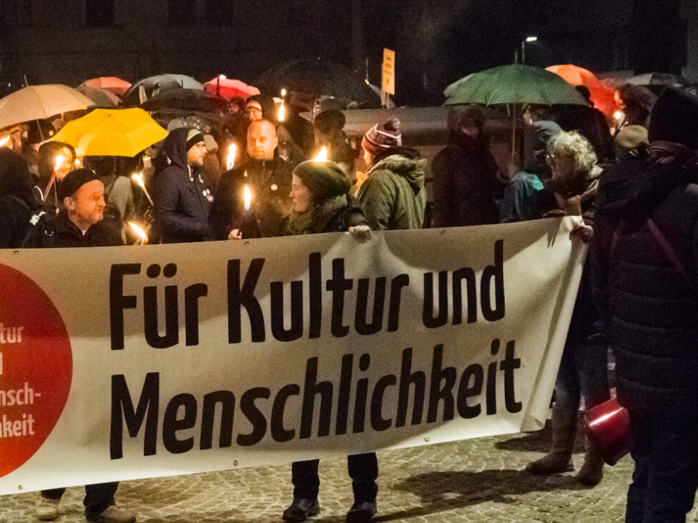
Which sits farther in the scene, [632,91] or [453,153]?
[632,91]

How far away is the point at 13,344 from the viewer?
6.62 meters

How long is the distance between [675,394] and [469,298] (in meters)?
2.21

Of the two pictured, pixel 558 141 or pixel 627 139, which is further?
pixel 558 141

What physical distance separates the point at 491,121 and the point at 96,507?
29.9ft

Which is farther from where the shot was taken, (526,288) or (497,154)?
(497,154)

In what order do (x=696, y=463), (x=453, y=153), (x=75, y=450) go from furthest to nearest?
(x=453, y=153)
(x=75, y=450)
(x=696, y=463)

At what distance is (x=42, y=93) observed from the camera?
15235mm

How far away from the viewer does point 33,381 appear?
21.9ft

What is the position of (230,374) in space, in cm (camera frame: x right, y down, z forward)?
(-52, 49, 713)

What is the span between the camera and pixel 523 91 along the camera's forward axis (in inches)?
592

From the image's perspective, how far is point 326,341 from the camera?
7367 mm

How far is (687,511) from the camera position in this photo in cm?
594

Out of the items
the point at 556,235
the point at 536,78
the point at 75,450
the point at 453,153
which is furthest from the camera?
the point at 536,78

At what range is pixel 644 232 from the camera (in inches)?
225

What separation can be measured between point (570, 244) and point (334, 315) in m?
1.36

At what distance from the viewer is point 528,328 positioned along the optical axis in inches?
314

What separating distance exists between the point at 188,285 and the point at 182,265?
9 cm

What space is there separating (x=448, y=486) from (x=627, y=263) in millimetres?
3041

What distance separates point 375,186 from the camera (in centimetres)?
859

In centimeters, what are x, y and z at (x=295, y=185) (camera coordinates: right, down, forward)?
(-25, -36, 773)

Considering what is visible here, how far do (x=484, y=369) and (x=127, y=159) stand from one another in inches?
206

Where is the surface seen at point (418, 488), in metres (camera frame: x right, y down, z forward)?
(0.36, 1.18, 8.52)
